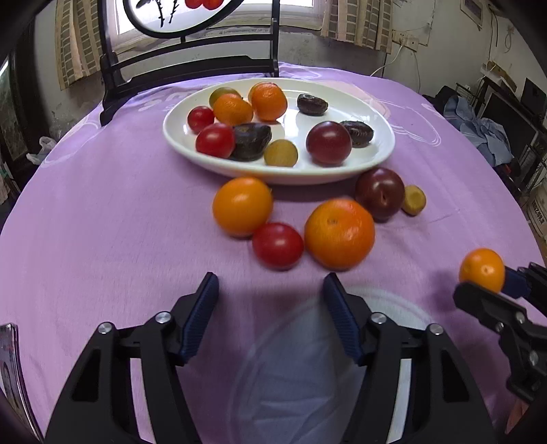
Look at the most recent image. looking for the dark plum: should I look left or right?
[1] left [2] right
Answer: 2
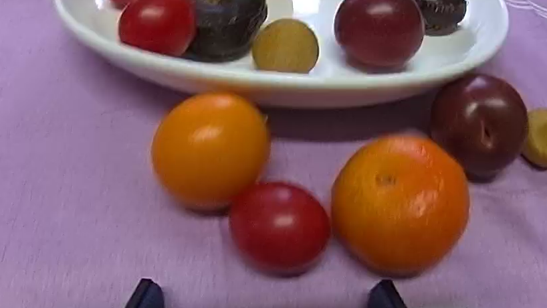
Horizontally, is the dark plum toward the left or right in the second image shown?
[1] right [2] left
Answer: 1
